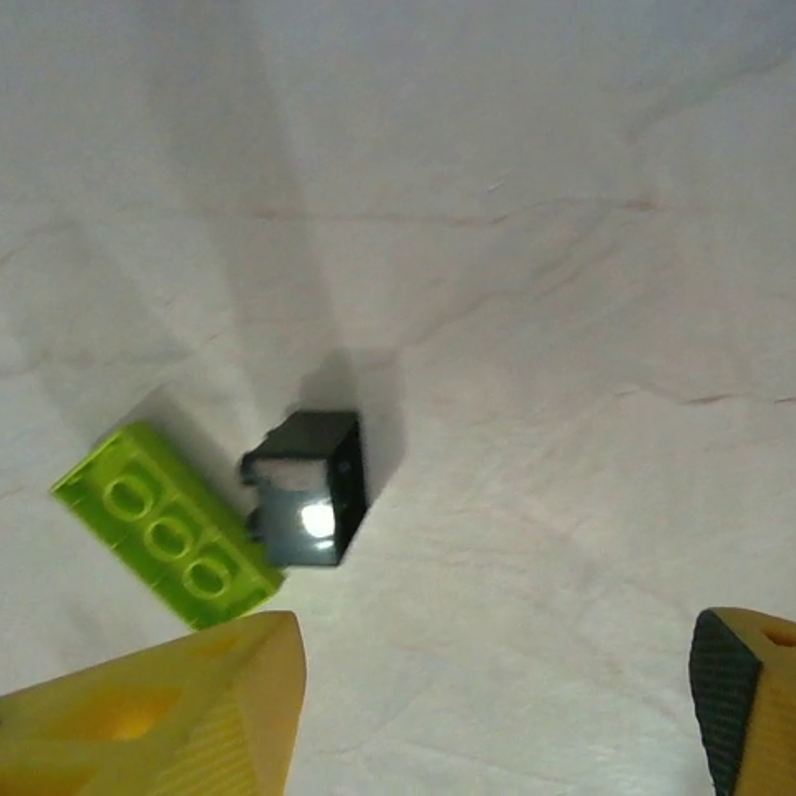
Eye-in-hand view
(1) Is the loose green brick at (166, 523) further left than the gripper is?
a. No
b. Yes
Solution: b. Yes
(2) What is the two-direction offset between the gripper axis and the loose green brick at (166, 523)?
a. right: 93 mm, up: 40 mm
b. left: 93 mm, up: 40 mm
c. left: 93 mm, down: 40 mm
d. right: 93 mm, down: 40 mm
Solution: c. left: 93 mm, down: 40 mm
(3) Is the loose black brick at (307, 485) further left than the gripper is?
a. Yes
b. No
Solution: a. Yes
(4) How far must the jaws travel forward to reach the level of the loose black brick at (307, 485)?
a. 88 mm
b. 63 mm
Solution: b. 63 mm
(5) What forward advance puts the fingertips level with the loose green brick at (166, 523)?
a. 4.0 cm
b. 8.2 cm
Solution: b. 8.2 cm
